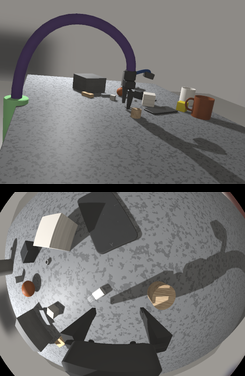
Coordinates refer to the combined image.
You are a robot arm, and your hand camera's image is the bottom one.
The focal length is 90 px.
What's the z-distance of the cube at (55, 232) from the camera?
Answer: Close to 9.1 cm.
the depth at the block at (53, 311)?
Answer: Depth: 15.5 cm.
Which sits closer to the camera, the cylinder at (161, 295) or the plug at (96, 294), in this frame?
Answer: The cylinder, by the look of it.
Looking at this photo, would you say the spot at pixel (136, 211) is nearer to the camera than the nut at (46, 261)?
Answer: Yes
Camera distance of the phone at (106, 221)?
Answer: I'd say 12.7 cm.
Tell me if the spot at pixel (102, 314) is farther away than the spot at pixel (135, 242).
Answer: Yes
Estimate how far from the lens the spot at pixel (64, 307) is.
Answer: Estimated at 17.3 cm.
